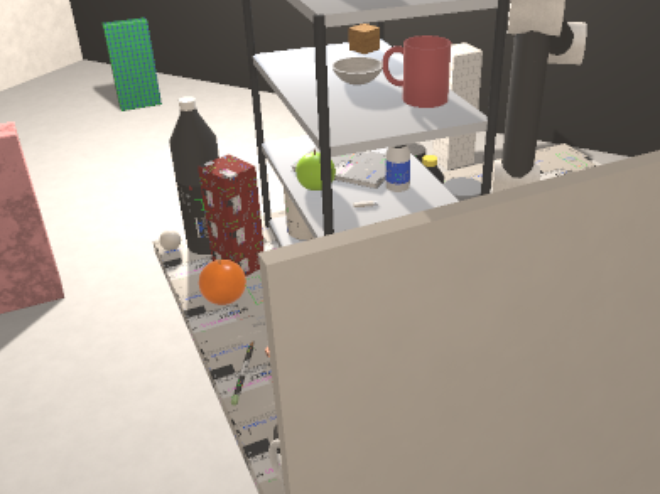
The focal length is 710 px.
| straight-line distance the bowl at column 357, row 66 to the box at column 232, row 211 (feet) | 1 |
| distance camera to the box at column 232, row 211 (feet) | 4 |
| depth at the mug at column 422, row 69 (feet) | 3 |
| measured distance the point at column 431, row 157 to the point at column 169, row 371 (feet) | 4 |
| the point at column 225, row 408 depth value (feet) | 4 |
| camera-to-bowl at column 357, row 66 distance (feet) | 4 |
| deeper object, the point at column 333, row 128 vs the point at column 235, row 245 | point at column 235, row 245 |
